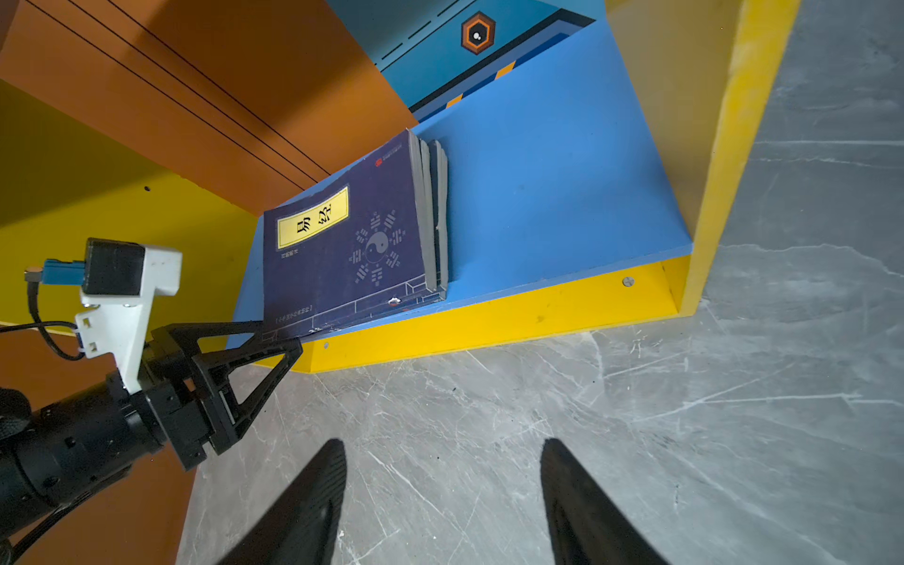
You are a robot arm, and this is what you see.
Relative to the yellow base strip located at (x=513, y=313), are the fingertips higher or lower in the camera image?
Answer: lower
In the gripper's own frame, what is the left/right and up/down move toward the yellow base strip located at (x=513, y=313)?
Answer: 85 millimeters right, 109 millimeters down
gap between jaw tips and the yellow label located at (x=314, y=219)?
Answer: 262 millimeters
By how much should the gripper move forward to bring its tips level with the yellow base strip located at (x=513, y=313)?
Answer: 236 millimeters
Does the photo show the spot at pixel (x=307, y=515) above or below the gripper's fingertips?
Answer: below
